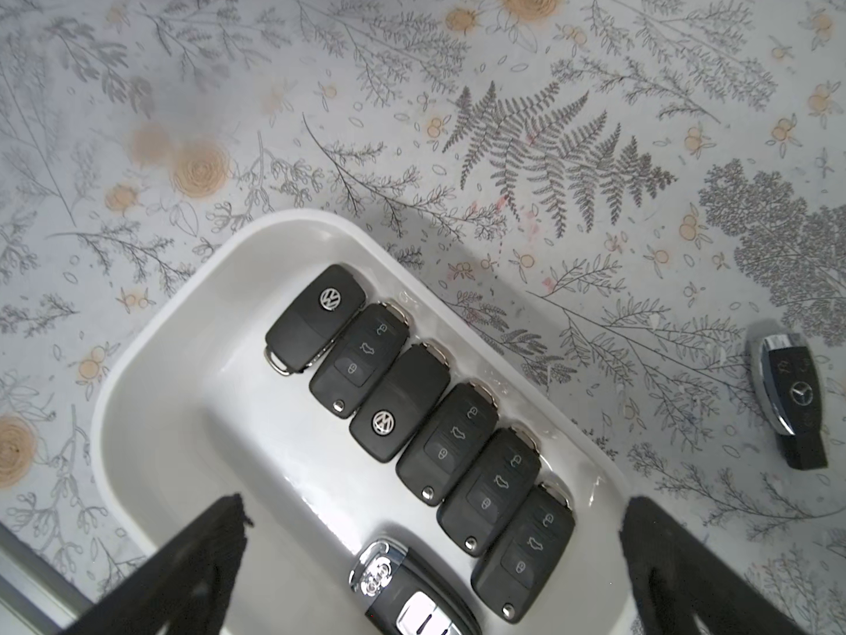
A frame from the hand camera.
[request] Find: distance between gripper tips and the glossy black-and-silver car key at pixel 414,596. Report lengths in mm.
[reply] From the fingertips, the distance to the glossy black-and-silver car key at pixel 414,596 comes to 156 mm.
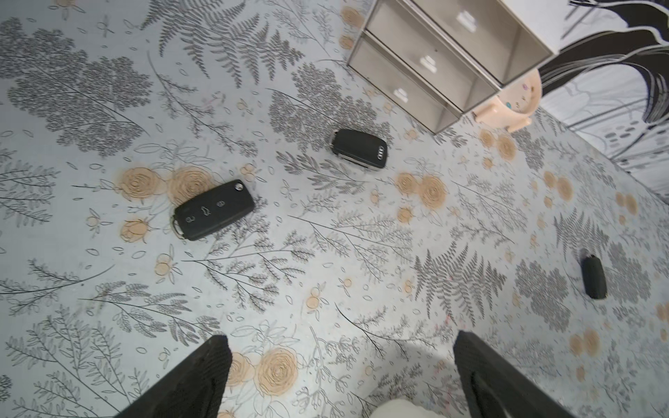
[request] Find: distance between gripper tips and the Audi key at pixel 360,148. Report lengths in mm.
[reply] From the fingertips, the distance to the Audi key at pixel 360,148 comes to 209 mm.
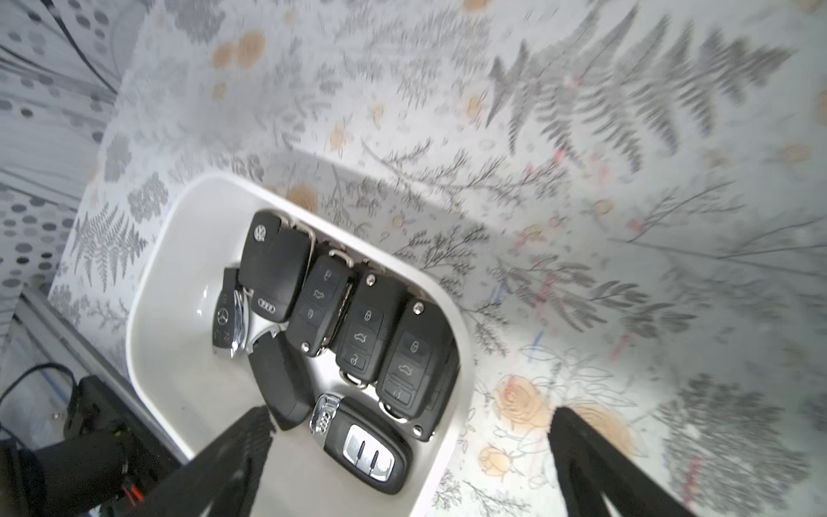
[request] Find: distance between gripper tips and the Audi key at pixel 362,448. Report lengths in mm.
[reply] From the fingertips, the distance to the Audi key at pixel 362,448 comes to 130 mm.
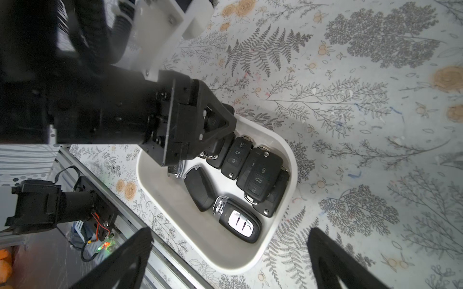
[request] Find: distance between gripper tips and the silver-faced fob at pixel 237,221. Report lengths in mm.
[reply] From the fingertips, the distance to the silver-faced fob at pixel 237,221 comes to 150 mm.
